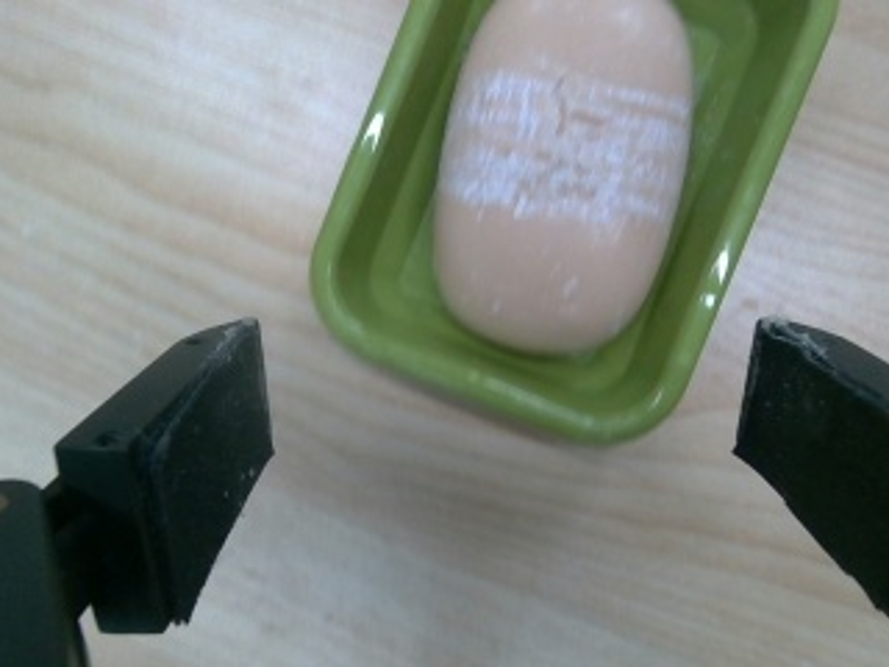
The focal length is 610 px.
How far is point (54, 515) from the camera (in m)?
0.064
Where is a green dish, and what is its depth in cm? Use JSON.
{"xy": [595, 396], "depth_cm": 14.9}
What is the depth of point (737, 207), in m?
0.139
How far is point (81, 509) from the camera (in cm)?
6.3
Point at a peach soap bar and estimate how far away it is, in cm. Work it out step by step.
Position in the image: (565, 157)
Edges: (442, 161), (677, 184)
Apparent size = sqrt((677 - 442)^2 + (184 - 161)^2) = 236 px
Physical size: about 5.4 cm
Depth = focal length * physical size / apparent size = 610 * 5.4 / 236 = 14.0 cm
